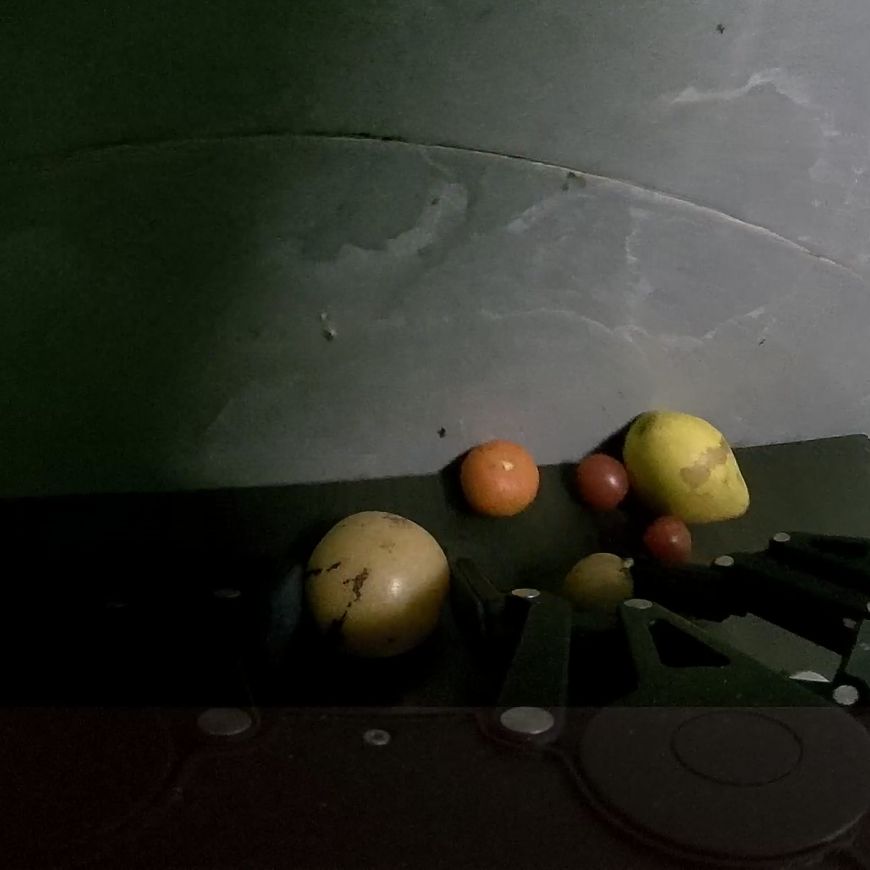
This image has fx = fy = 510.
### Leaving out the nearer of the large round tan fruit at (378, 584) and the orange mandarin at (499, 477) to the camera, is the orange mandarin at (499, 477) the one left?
yes

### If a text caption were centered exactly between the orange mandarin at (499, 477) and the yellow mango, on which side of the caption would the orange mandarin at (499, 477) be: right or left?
left

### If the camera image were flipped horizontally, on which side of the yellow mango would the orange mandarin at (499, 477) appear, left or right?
right

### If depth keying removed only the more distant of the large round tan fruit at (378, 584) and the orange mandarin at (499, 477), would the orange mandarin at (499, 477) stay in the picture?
no

